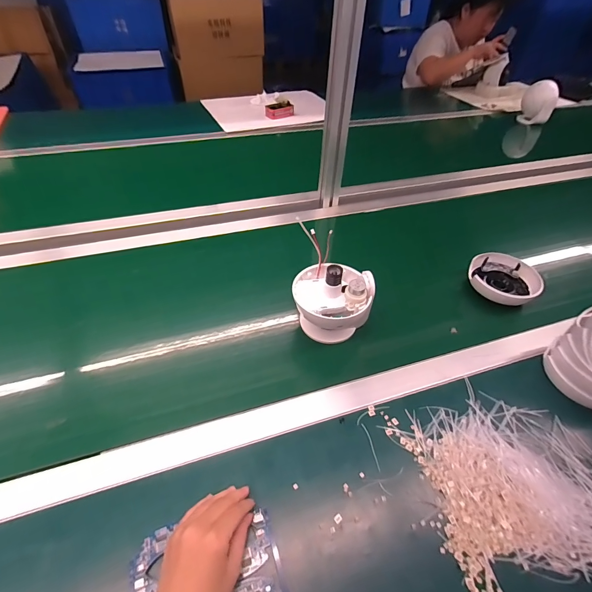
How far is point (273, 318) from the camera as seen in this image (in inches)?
21.77

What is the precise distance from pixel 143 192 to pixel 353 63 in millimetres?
1491

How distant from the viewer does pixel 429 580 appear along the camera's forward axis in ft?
1.068

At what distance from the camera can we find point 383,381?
48.2 cm

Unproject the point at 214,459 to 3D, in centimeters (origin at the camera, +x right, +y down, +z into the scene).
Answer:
(-9.6, 19.4, 38.9)

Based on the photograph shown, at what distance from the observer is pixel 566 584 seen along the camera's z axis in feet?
1.078

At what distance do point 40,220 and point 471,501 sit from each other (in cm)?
198.5

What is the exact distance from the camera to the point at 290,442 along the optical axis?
0.404m

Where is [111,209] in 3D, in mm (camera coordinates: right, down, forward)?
(-981, -462, 1741)

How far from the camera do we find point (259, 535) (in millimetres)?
337

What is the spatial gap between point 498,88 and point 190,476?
1.881 metres

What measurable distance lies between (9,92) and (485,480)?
2762 mm

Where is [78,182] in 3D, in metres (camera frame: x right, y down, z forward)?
(-1.054, -0.551, 1.591)

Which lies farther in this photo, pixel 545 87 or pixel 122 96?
pixel 122 96

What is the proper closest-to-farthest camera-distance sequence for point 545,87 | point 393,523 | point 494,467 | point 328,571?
point 328,571, point 393,523, point 494,467, point 545,87

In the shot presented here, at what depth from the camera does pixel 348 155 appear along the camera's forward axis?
2.192 metres

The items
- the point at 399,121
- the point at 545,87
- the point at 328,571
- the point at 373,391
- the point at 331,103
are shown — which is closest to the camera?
the point at 328,571

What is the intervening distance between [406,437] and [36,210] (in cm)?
188.9

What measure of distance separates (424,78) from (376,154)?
55.8cm

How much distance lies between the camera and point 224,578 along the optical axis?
0.284 meters

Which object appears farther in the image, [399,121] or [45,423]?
[399,121]

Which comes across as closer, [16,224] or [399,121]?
[16,224]

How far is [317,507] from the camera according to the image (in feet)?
1.190
